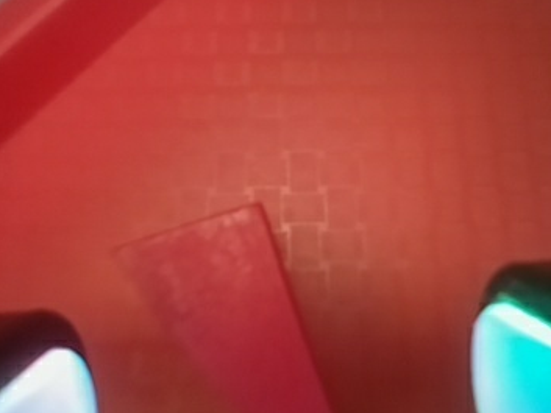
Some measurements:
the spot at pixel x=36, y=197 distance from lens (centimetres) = 11.7
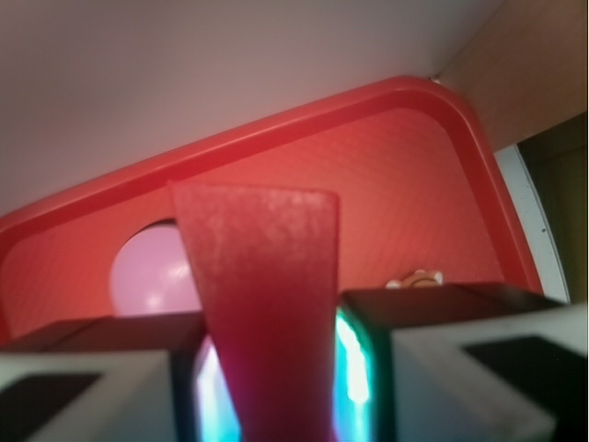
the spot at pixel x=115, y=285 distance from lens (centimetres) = 19.0
